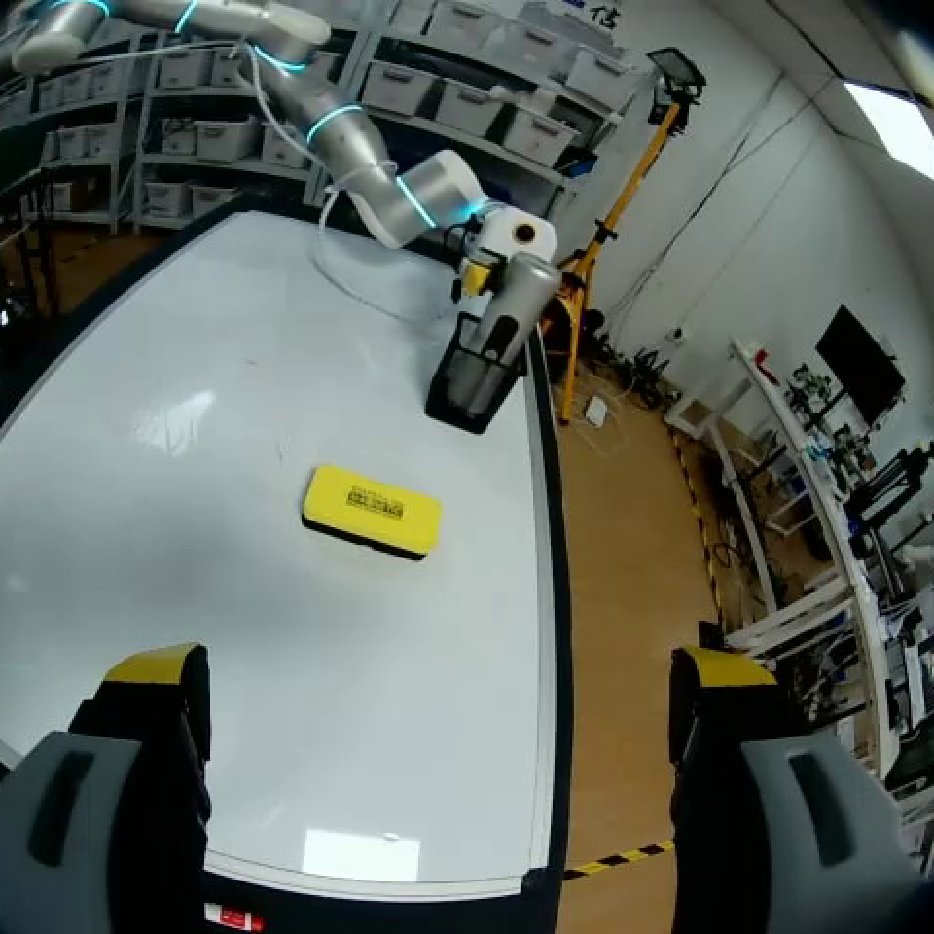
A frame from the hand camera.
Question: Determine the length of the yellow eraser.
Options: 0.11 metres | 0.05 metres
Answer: 0.11 metres

